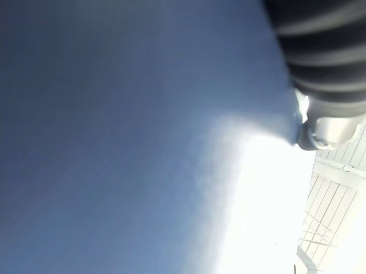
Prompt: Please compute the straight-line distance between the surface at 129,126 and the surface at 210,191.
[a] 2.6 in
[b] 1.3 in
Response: [a]

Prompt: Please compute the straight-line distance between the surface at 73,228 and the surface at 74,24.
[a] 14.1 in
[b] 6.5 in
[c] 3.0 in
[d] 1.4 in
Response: [c]

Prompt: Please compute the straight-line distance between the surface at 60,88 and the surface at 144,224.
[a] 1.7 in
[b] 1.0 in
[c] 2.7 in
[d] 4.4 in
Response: [c]

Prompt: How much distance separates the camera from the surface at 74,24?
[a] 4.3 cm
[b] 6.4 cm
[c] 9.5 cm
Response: [b]

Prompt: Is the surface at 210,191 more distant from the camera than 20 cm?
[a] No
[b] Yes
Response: [a]

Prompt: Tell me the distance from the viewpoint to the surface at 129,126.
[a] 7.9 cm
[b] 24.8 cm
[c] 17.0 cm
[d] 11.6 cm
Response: [a]

